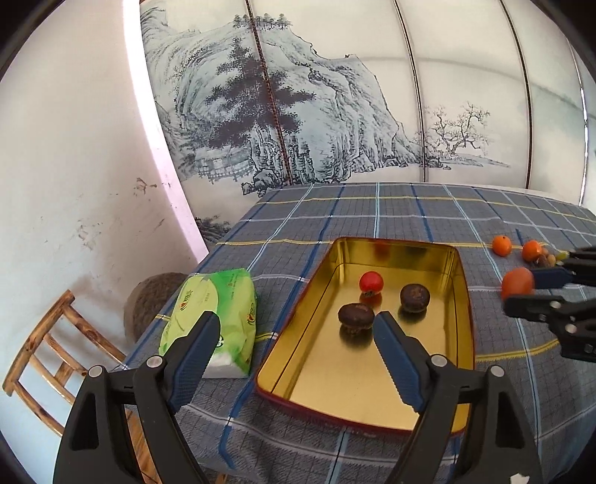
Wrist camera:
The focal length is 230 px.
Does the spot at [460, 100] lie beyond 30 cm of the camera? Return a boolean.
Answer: True
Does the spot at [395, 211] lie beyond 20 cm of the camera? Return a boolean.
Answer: True
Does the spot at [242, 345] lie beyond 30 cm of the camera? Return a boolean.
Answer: False
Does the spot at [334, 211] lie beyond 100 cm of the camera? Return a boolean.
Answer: False
